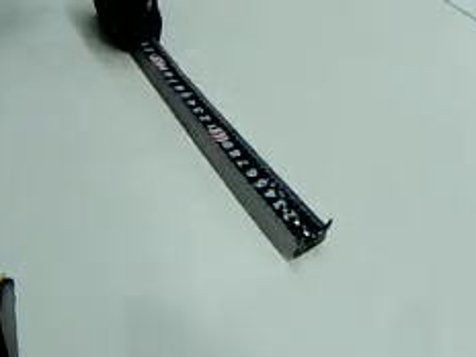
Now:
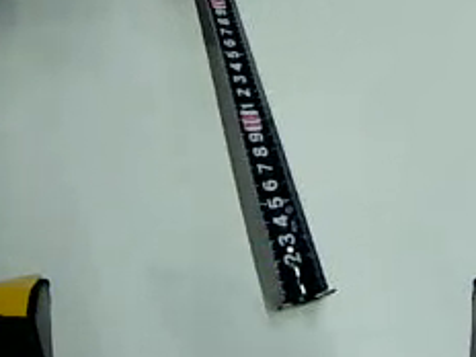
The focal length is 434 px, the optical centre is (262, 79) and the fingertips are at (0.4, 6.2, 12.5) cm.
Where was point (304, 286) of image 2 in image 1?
[306, 230]
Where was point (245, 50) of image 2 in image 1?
[193, 90]
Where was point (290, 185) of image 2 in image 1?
[267, 168]
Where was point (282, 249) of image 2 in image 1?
[279, 211]
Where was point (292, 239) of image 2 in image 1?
[283, 203]
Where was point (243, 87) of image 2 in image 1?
[202, 114]
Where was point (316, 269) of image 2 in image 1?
[310, 216]
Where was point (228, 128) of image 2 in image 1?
[205, 148]
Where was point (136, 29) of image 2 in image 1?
[98, 96]
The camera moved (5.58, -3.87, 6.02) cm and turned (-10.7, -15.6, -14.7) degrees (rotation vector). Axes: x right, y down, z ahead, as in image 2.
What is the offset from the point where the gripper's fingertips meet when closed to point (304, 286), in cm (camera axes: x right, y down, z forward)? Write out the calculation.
Match in image 1: (306, 230)
Lens distortion: too large to triangulate
Depth ≈ 18.3 cm
Right of the camera ≈ 1.9 cm
Down from the camera ≈ 9.5 cm
From the fingertips = (right, down, depth) − fingertips = (1.9, 9.5, 18.3) − (0.4, 6.2, 12.5) = (1.5, 3.3, 5.8) cm
Between the fingers? no
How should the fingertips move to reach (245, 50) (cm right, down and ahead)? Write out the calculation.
Match in image 1: (193, 90)
Lens distortion: small
With the camera's turn undone = (193, 90) rotated by (10.7, 15.6, 14.7) degrees = (321, 6)
Shift in x = 321 − 245 = 76 px
Pixels from centre = 321 − 262 = 59 px
Depth = (focal length × move right − pixels from centre × move ahead) / shift = (434 × 5.58 − 59 × 6.02) / 76 = (2421.72 − 355.18) / 76 = 2066.54 / 76 = 27.2 cm
Right of the camera = (x − centre x) × depth / focal length = (245 − 262) × 27.2 / 434 = -1.1 cm
Down from the camera = (y − centre y) × depth / focal length = (50 − 79) × 27.2 / 434 = -1.8 cm
From the fingertips = (right, down, depth) − fingertips = (-1.1, -1.8, 27.2) − (0.4, 6.2, 12.5) = (-1.5, -8.0, 14.7) cm
Between the fingers? no
